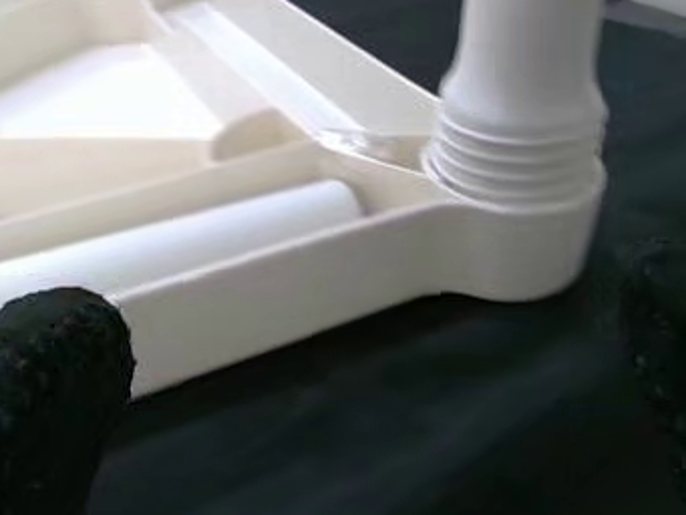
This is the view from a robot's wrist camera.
How far away from the viewer does point <228, 487> sit in centimeters? No need to be exact. Tell me briefly.
Somewhere near 19 centimeters.
Can you tell how far point <248, 391> is from the camera in centimeters? No need to be exact. Tell me briefly.
The depth is 22 centimeters.
Depth to point <13, 314>, please. Report lengths in centimeters. No need to be exact. Tell me briefly.
Maybe 9 centimeters.
Please compare point <23, 387> and point <453, 218> and say which is nearer to the camera. Tell me briefly.
Point <23, 387> is the nearer one.
